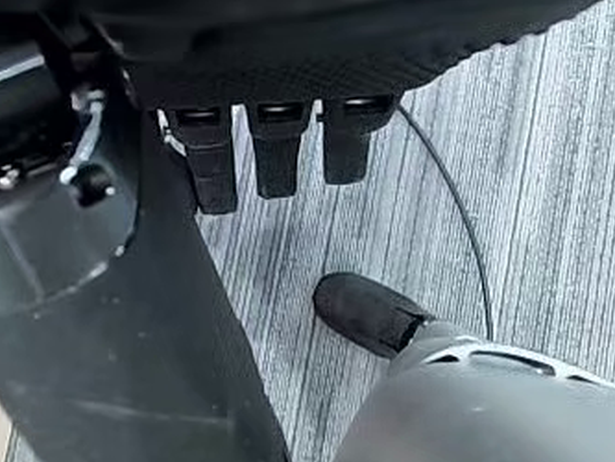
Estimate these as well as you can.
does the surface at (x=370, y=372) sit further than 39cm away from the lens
yep
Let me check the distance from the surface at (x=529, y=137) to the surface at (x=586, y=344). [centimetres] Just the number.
20.6
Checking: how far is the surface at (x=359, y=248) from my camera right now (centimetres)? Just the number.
59.9
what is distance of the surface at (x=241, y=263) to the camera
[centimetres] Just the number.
60.6
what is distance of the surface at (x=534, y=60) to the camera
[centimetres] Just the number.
61.7
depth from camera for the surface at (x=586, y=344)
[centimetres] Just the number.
57.8
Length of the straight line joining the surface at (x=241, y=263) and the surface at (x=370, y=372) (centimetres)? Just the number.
17.5
